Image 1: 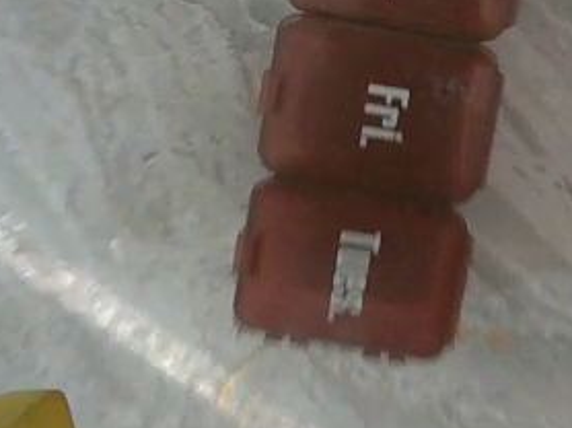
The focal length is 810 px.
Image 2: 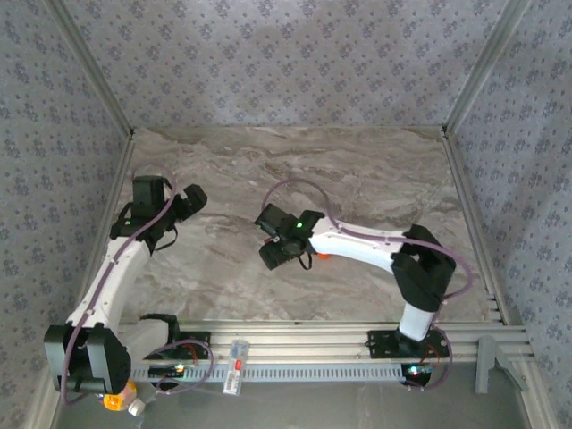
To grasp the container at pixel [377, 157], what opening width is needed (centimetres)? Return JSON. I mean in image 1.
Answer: {"estimate_cm": 2.8}
